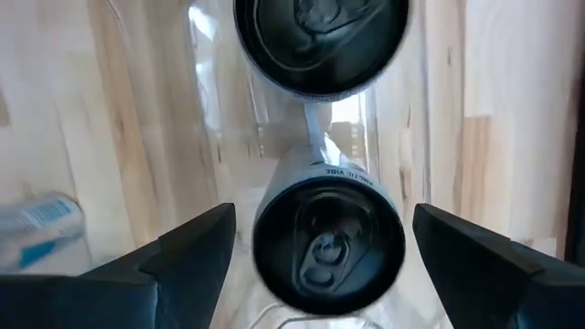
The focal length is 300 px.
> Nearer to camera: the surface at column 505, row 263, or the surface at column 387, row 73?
surface at column 505, row 263
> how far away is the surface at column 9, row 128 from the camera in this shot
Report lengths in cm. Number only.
25.8
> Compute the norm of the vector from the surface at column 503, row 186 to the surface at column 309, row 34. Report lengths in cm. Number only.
25.0
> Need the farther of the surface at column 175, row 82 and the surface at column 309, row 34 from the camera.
surface at column 175, row 82
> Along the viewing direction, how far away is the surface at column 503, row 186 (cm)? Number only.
25.6
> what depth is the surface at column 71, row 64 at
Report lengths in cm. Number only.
24.7
